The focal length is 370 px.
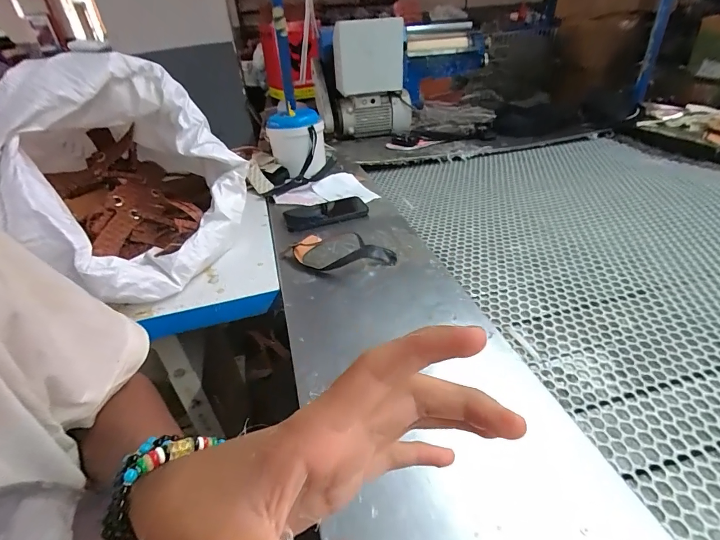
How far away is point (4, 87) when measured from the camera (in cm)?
42.4

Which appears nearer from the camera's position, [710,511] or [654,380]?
[710,511]

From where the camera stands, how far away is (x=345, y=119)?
113.8 cm

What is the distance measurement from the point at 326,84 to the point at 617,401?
112.8cm

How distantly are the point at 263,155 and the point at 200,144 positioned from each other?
1.098 feet

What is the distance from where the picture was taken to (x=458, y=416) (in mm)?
179

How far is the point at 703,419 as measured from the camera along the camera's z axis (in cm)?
37.3

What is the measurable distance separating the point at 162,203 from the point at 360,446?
671 millimetres

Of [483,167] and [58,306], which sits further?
[483,167]

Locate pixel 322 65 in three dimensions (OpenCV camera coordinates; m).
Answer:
(-0.121, -0.656, 1.172)

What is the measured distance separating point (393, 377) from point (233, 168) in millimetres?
559

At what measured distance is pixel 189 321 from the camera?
53.4 centimetres

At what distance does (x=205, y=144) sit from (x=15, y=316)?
443mm

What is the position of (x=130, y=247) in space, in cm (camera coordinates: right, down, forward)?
(-38.1, -3.9, 61.5)

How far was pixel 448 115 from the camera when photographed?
4.760ft

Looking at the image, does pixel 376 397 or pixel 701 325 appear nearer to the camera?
pixel 376 397

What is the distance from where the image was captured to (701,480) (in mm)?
330

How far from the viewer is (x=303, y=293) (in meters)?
0.52

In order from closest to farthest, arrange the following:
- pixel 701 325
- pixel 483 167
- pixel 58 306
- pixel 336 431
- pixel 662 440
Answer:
pixel 336 431 → pixel 58 306 → pixel 662 440 → pixel 701 325 → pixel 483 167

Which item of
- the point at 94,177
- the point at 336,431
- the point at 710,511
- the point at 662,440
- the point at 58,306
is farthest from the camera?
the point at 94,177

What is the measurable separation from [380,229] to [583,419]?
417 mm

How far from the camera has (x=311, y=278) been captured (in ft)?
1.82

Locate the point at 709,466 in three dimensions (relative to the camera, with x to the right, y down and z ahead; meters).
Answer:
(0.310, 0.174, 0.339)
